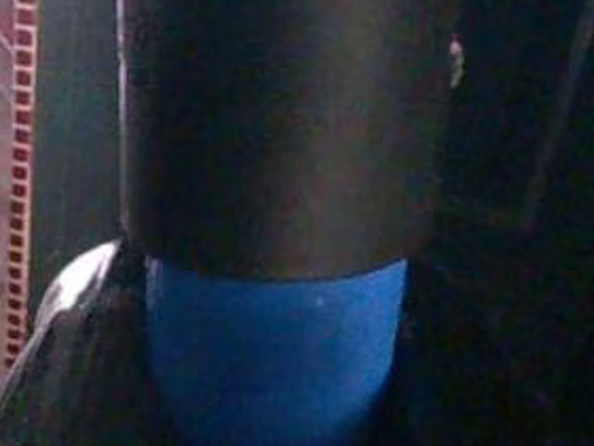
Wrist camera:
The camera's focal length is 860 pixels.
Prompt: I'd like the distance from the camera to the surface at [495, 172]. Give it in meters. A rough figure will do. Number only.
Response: 0.71

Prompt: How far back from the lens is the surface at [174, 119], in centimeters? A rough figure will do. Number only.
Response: 6

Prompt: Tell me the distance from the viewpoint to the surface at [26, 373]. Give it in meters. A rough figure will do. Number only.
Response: 0.07

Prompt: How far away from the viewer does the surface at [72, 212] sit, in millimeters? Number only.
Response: 823

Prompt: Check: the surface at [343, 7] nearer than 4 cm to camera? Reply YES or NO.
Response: NO.

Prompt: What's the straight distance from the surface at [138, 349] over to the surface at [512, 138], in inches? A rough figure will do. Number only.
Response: 26

